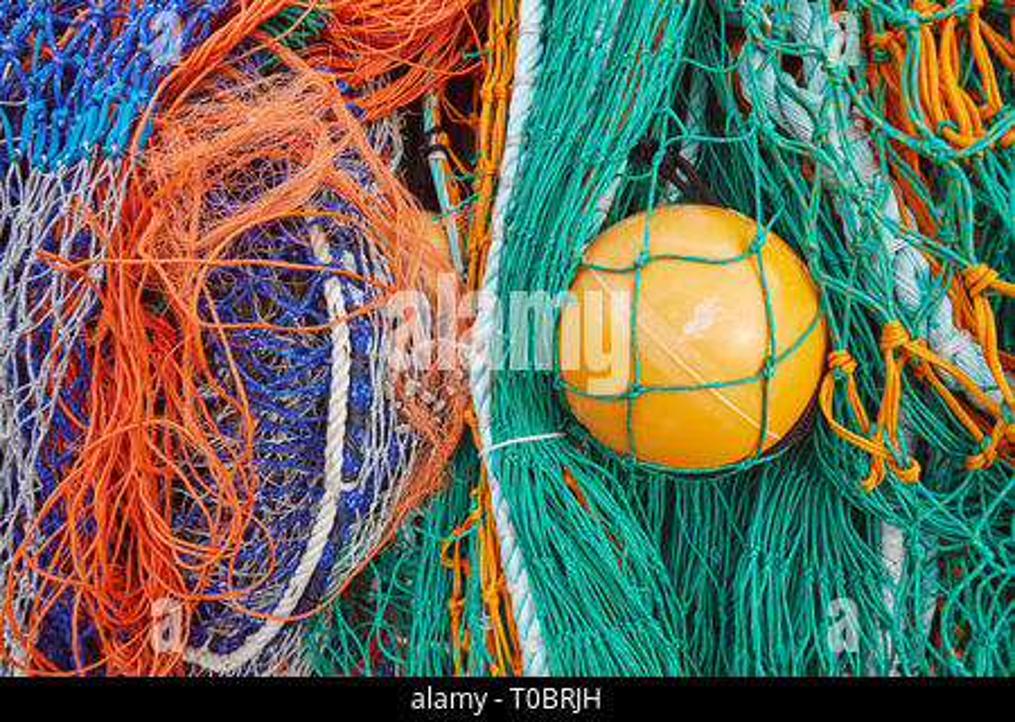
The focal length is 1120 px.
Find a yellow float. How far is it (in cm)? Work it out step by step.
Location: (691, 339)
Edge pixels: (558, 337), (824, 341)
Span in pixels = √((824 − 558)² + (341 − 337)²) = 266 px
Real span ≈ 20.0 cm
Distance = focal length × real span ÷ span in pixels = 1120 × 20.0 ÷ 266 = 84.2 cm
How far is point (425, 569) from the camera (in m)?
0.983
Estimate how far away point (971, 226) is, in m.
0.858
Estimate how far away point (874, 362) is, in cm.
89.5
